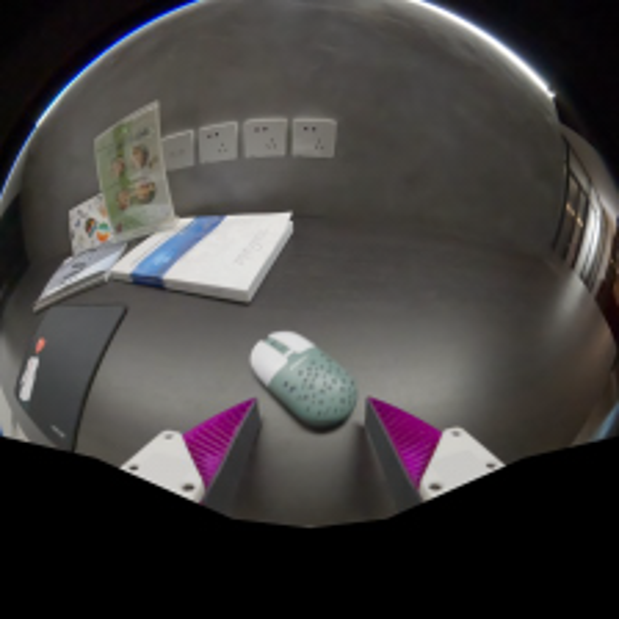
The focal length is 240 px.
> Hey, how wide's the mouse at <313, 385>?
Roughly 5.9 cm.
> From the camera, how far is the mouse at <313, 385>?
Somewhere near 19.1 cm.
